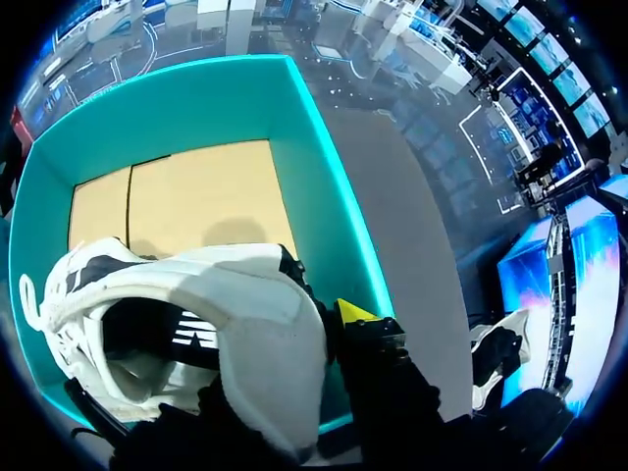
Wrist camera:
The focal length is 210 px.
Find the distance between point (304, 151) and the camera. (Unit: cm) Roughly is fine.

Point (304, 151) appears at a camera distance of 16 centimetres.

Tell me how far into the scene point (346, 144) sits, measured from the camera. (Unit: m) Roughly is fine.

In camera coordinates, point (346, 144) has a depth of 0.33 metres.

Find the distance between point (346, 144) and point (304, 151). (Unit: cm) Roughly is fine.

The vector from point (346, 144) to point (304, 151) has a length of 19 centimetres.

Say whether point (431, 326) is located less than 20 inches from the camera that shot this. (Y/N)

Y.

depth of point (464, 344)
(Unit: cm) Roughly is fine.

Point (464, 344) sits 27 centimetres from the camera.

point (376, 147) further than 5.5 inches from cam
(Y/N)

Y.

